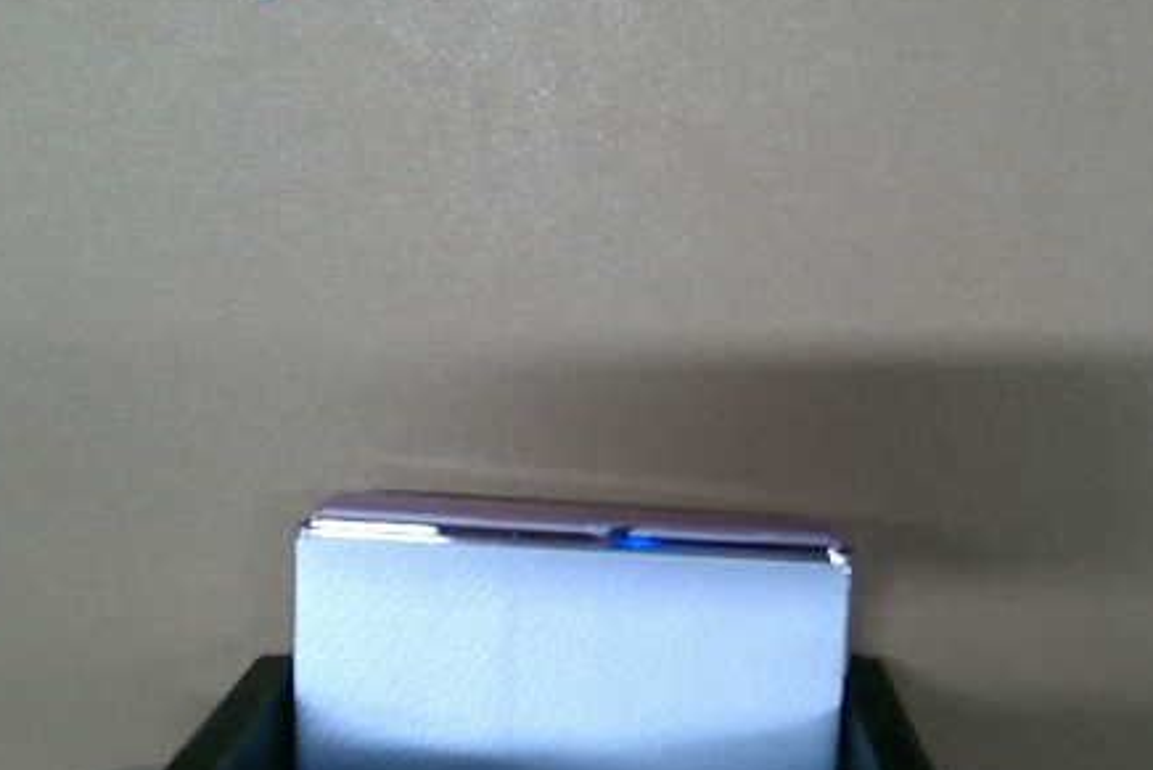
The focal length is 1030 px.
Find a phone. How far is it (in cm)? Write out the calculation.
Location: (567, 710)
Endpoints: (297, 723), (836, 723)
Size in the image = 836 - 297 = 539 px
Physical size ≈ 7.1 cm
Depth = focal length × physical size / size in the image = 1030 × 7.1 / 539 = 13.6 cm
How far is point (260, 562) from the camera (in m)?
0.153
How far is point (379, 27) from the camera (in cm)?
14.6
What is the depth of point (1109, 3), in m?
0.138
